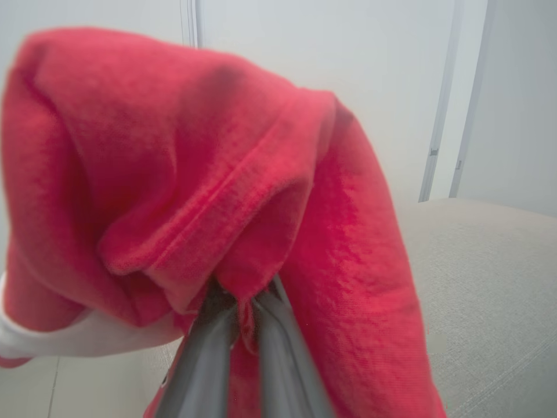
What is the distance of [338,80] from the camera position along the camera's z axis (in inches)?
37.63

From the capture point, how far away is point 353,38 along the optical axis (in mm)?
930

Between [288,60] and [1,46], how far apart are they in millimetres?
692

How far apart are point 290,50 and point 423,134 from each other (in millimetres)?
658

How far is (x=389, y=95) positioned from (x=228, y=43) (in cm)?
63.5

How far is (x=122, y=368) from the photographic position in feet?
2.151

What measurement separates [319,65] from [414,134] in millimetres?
504

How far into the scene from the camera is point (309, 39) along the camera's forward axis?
0.853 metres

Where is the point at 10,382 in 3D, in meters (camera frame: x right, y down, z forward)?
(-0.643, 0.422, 0.594)

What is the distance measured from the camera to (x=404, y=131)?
46.13 inches

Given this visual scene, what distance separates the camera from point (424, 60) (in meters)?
1.094

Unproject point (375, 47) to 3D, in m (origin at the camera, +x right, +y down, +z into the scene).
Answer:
(0.318, -0.537, 0.988)

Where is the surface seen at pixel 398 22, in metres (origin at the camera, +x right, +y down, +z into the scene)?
(0.402, -0.630, 1.006)

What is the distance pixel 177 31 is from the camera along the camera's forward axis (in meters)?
0.686

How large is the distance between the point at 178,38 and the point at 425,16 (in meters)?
0.881

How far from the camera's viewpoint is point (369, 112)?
3.515 ft

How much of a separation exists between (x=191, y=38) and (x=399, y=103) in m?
0.785

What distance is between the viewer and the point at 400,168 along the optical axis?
1.201 metres
